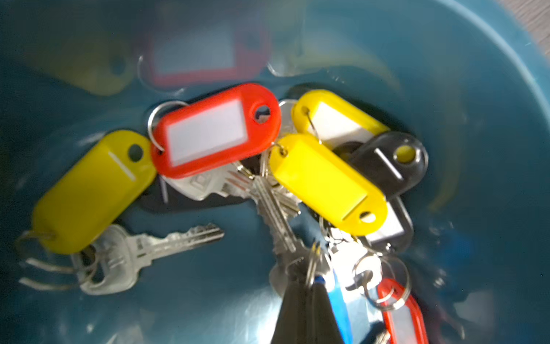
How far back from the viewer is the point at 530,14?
104mm

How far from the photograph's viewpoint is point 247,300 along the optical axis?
108 millimetres

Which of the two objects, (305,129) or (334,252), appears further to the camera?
(334,252)

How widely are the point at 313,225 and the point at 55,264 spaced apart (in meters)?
0.10

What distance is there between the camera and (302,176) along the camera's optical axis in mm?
83

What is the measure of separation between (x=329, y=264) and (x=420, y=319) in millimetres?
40

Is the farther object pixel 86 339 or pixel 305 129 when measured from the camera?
pixel 86 339

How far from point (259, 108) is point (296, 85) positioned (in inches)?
0.71

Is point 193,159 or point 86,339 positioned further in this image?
point 86,339

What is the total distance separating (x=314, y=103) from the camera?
0.266 ft

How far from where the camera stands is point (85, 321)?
105 mm

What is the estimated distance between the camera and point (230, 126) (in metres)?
0.08

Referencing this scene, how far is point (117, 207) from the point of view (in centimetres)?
9.4

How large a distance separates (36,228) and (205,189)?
0.06 meters

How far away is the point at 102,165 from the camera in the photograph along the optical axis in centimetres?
9.2

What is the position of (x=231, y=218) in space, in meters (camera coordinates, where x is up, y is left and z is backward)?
(-0.017, 0.017, -0.103)

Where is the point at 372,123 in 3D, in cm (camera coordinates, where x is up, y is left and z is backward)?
(1.6, -3.4, -8.1)

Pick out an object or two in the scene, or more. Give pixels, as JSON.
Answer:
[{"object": "box", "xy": [493, 120]}, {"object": "ring among keys", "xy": [326, 184]}]
